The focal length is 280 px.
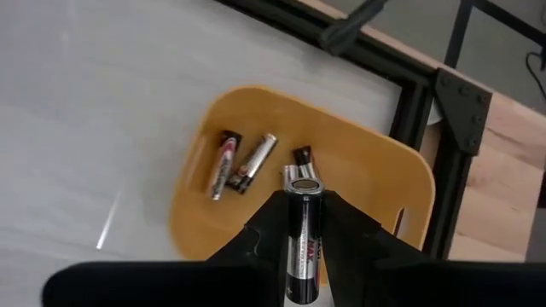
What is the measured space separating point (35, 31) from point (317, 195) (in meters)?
0.215

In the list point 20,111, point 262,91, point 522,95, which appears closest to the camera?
point 262,91

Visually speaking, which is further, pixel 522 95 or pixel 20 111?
pixel 522 95

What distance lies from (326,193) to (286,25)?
164mm

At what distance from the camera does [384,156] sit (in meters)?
0.187

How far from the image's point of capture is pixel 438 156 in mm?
247

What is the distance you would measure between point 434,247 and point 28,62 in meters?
0.326

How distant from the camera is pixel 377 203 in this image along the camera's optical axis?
0.687 feet

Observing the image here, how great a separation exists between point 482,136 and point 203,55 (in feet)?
0.798

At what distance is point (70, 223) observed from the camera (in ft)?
0.597

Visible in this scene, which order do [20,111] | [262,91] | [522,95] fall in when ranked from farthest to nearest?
[522,95]
[20,111]
[262,91]

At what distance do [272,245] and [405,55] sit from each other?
0.222m

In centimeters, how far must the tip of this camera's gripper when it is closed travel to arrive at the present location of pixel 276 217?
3.1

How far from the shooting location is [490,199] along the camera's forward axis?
262mm

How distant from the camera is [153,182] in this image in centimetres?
19.5

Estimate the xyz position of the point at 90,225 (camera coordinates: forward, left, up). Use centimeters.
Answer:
(18.4, 12.5, -4.8)

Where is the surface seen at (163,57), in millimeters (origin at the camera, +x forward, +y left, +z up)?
(199, 81, 70)

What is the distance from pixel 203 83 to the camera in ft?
0.672

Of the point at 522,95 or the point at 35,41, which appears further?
the point at 522,95

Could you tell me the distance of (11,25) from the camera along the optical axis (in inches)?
7.02

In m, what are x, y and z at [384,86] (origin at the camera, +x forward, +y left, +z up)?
(0.240, -0.094, 0.059)

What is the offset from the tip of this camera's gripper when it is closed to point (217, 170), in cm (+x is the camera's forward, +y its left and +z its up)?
(7.9, 5.0, 0.8)

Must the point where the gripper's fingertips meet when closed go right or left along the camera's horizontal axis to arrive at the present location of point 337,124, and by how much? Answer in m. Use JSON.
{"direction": "right", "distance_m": 0.028}

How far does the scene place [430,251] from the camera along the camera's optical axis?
0.737 feet

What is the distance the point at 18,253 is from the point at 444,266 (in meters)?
0.237

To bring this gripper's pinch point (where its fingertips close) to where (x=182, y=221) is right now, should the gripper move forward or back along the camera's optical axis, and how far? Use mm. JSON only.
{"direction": "forward", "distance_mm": 61}
